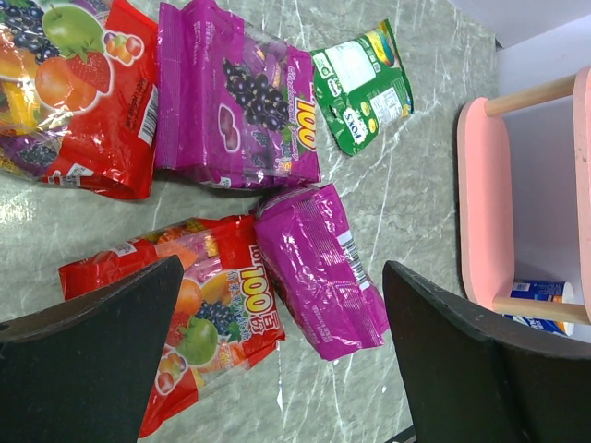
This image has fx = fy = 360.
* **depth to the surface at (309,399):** 421 millimetres
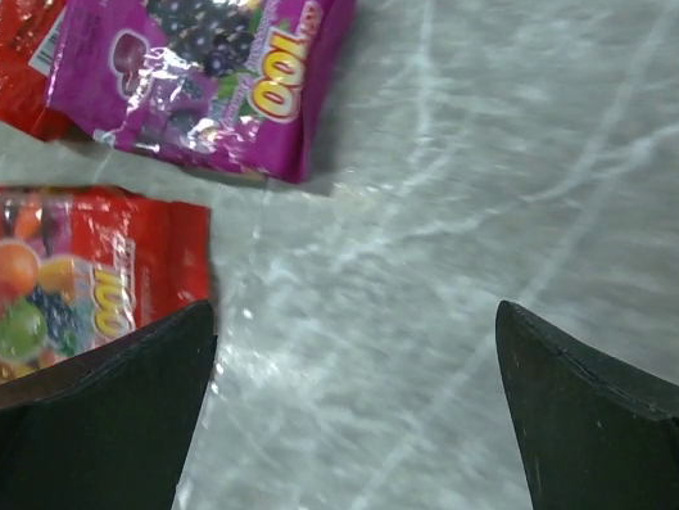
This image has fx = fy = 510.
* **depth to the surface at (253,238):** 355 millimetres
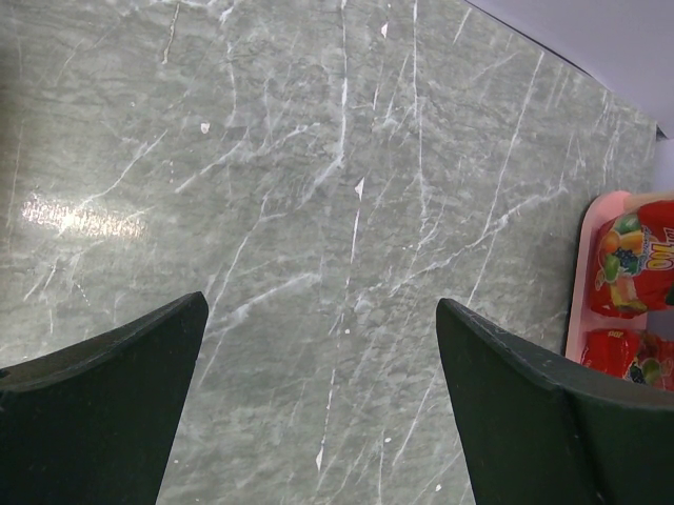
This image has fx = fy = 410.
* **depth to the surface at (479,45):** 559 millimetres
